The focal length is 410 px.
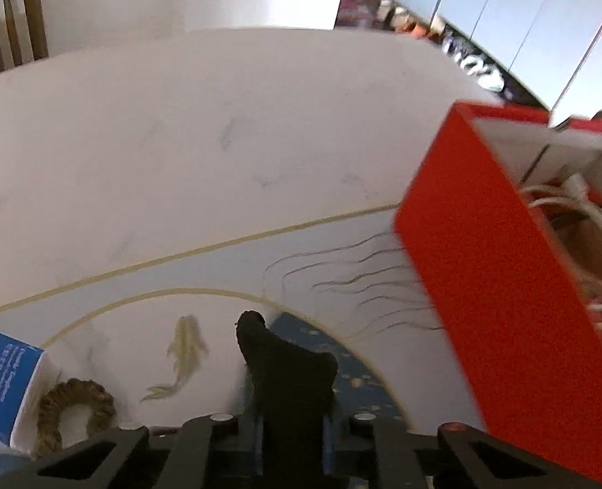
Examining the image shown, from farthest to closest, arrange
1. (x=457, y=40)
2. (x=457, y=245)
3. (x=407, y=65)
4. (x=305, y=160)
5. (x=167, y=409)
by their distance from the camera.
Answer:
(x=457, y=40), (x=407, y=65), (x=305, y=160), (x=457, y=245), (x=167, y=409)

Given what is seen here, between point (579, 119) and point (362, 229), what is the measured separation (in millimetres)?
183

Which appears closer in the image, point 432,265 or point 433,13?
point 432,265

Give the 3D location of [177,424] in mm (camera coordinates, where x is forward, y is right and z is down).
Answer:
(185, -62, 88)

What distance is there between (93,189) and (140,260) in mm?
74

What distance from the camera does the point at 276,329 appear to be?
0.737ft

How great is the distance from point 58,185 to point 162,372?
164mm

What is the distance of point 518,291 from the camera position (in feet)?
0.57

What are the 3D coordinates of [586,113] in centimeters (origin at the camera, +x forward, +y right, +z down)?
(155.3, 134.8, -67.0)

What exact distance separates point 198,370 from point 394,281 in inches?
5.19

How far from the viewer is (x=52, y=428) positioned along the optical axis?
15.6 centimetres

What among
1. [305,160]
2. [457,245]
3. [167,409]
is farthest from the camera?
[305,160]

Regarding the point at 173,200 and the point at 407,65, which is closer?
the point at 173,200

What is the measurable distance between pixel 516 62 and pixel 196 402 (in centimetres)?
231.3

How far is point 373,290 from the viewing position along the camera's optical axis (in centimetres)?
25.1

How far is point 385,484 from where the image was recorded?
0.209 ft

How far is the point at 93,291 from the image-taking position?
0.717 ft

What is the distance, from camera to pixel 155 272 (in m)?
0.23

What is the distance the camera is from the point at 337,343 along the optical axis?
22.6cm

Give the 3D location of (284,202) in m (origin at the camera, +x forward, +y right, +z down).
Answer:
(0.281, -0.011, -0.029)

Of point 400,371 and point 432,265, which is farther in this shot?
point 432,265

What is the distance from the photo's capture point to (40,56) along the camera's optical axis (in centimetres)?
78.5

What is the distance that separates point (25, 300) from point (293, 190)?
0.19 metres
